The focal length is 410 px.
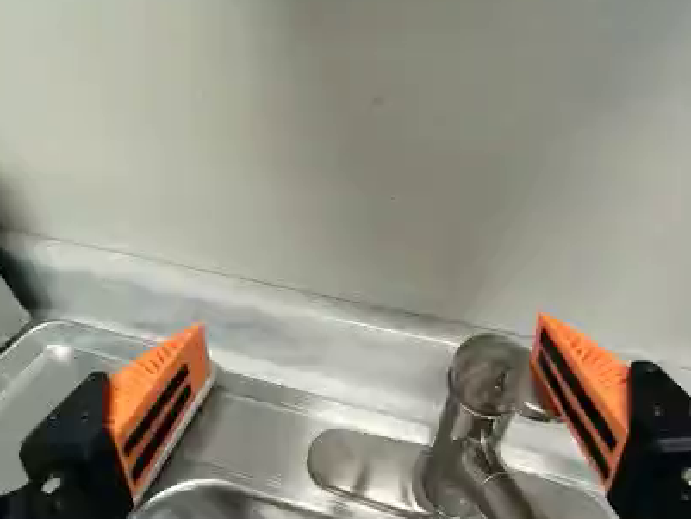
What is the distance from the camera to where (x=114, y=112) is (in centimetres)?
34.8

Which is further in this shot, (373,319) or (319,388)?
(319,388)

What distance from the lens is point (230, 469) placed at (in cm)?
39.4

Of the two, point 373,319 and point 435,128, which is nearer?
point 435,128

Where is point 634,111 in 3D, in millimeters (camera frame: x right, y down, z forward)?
(173, -89, 233)

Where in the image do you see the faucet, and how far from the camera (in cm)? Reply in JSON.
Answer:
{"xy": [447, 462], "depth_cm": 30.2}

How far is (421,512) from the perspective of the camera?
13.79 inches

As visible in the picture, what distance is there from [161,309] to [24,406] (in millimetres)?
166

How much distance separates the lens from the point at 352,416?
42.4cm

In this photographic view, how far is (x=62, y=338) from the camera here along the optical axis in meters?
0.495

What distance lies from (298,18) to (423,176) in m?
0.135

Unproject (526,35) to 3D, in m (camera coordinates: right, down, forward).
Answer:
(0.104, -0.129, 0.225)

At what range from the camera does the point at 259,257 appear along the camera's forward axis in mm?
412

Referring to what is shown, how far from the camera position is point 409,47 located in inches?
9.76

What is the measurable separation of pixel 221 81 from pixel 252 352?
0.287 m

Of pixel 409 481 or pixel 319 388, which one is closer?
pixel 409 481

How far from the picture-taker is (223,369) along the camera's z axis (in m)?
0.471

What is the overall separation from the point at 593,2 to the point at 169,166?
33.5 centimetres
